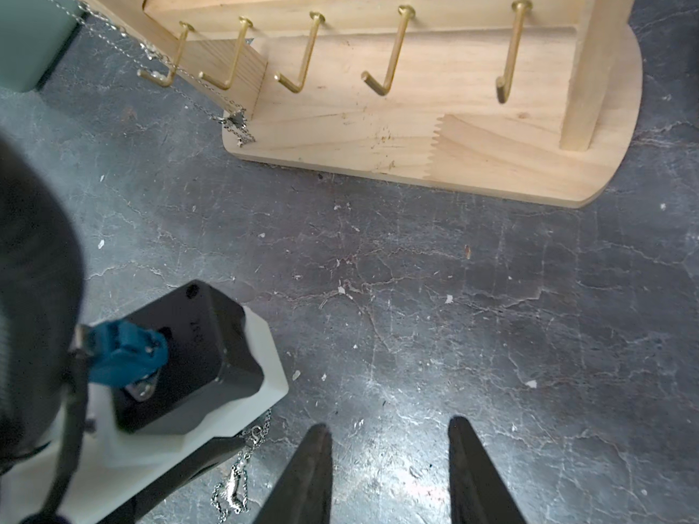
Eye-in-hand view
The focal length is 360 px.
how much do we translate the arm in the plane normal to the approach direction to target the wooden stand at (465, 132)
4 centimeters right; 5 centimeters up
How far is it, along the gripper's heading, from the fingertips to the wooden stand at (465, 132)?
About 14 centimeters
